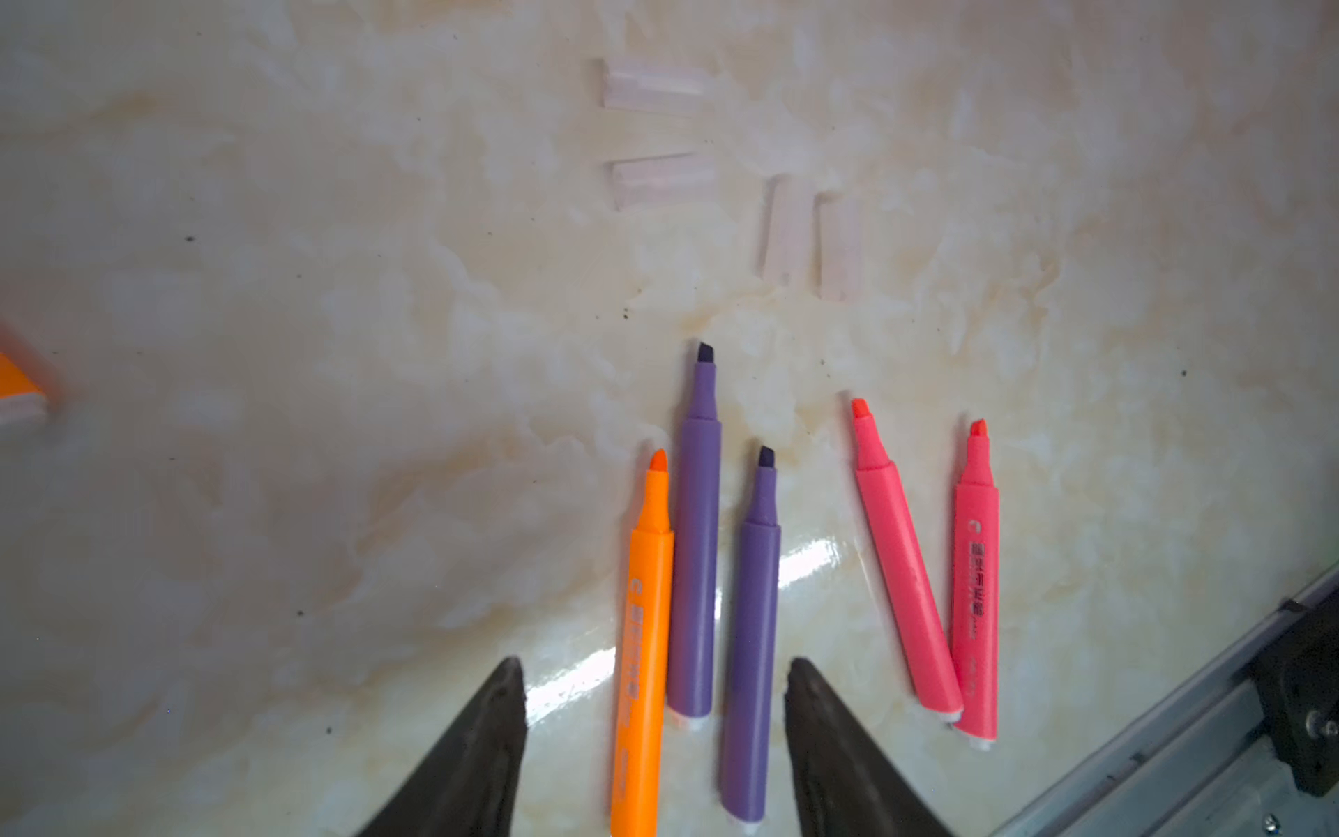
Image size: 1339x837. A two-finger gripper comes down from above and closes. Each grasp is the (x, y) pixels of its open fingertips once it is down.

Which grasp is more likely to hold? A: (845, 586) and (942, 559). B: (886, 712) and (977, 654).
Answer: A

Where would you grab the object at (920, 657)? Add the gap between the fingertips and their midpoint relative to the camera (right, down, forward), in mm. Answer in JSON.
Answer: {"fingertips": [[856, 574], [925, 540]], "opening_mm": 35, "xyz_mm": [97, 53, 190]}

